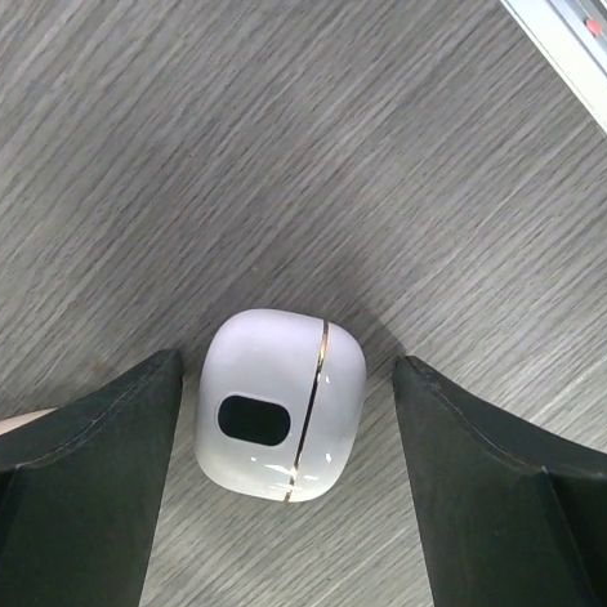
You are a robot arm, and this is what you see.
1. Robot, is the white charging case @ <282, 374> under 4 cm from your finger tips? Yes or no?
yes
